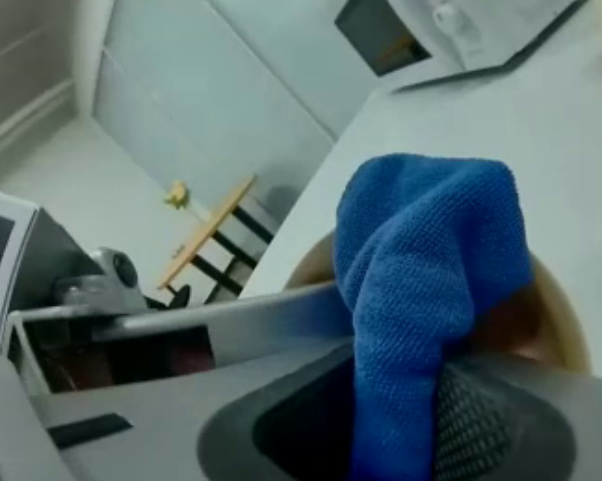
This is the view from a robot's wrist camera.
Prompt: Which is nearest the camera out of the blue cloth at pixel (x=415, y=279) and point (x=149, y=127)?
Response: The blue cloth at pixel (x=415, y=279).

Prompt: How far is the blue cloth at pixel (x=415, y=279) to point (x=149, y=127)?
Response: Approx. 279.6 centimetres.

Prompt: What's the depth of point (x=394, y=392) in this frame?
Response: Approx. 7.2 centimetres.

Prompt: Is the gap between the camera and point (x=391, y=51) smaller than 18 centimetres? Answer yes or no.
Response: No.

